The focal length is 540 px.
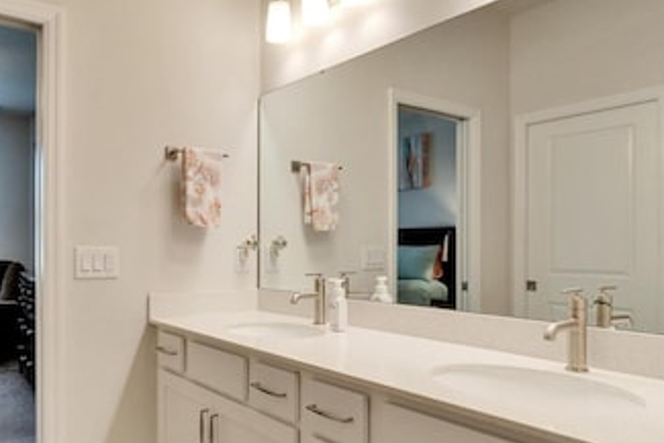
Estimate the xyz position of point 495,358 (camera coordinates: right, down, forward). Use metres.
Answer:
(0.41, 0.36, 1.51)

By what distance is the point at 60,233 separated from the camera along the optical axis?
72.1 inches

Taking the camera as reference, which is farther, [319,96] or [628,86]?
[319,96]

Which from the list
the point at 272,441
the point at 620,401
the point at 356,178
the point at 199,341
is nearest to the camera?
the point at 620,401

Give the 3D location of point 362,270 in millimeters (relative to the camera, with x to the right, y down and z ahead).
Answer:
(93, 185, 2051)

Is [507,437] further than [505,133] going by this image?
No

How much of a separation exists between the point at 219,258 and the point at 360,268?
2.09 feet

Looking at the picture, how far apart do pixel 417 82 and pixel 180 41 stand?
100 centimetres

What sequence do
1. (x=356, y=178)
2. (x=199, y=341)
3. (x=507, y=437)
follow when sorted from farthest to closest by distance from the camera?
(x=356, y=178) > (x=199, y=341) > (x=507, y=437)

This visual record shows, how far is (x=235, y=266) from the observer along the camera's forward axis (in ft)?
7.74

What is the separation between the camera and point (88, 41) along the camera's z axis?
1.96 metres

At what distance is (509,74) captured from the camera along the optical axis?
1.64 meters

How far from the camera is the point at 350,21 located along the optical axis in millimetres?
2135

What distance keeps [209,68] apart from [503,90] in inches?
48.5

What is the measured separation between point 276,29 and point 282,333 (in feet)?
4.14

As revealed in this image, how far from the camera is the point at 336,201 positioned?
2183 millimetres

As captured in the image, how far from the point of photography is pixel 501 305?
161cm

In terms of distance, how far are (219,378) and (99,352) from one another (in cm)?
59

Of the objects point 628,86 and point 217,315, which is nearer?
point 628,86

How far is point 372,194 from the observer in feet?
6.75

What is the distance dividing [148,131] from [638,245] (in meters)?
1.65

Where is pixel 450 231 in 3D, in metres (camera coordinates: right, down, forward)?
(0.34, 0.04, 1.77)

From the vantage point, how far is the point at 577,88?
1.51 metres
